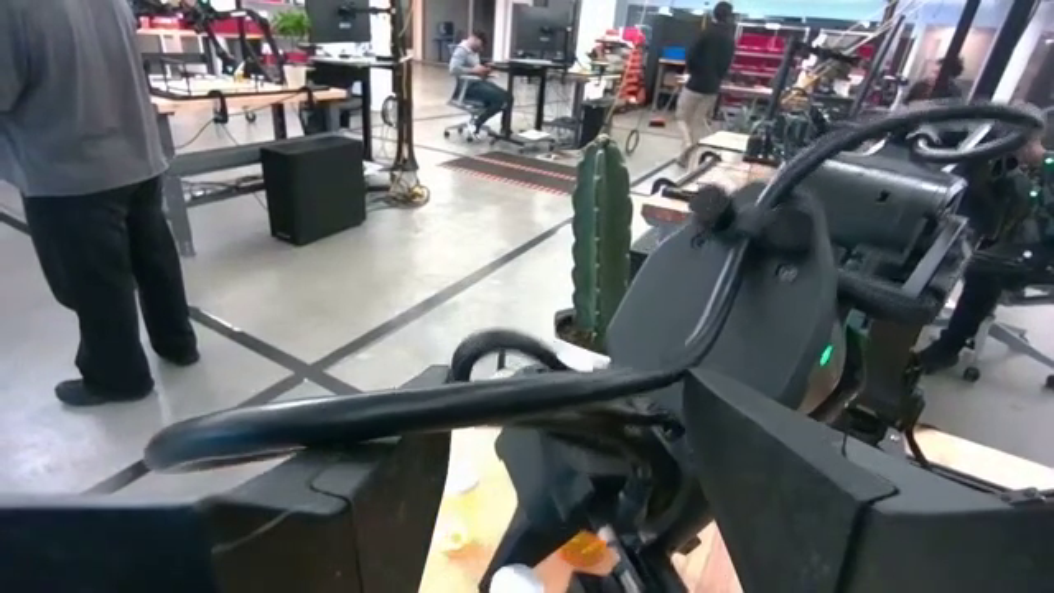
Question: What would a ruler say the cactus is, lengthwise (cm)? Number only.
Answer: 24

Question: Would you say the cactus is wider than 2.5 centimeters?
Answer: yes

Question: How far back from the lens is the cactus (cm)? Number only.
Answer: 58

